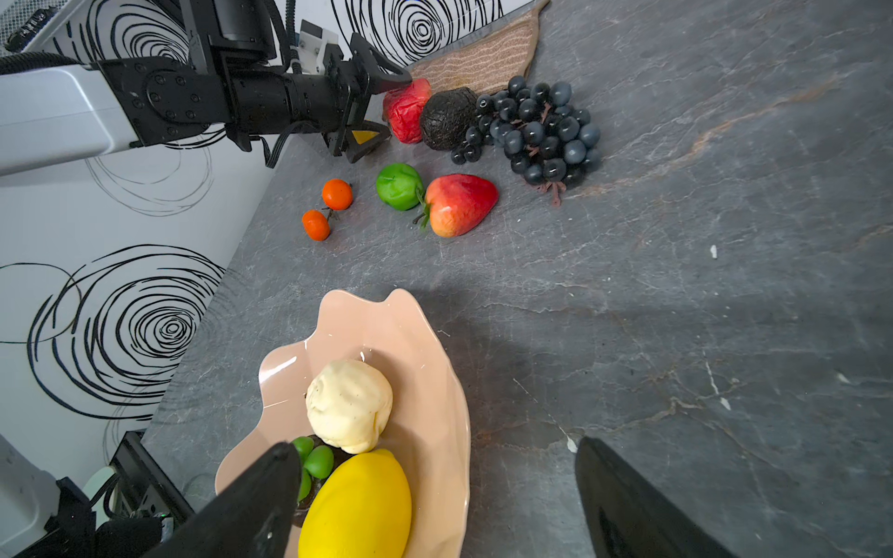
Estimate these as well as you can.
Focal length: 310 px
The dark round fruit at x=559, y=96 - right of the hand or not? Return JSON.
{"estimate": true}
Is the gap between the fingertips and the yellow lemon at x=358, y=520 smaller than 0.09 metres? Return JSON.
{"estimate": false}
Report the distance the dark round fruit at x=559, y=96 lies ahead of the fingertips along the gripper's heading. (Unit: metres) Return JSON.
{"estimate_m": 0.244}
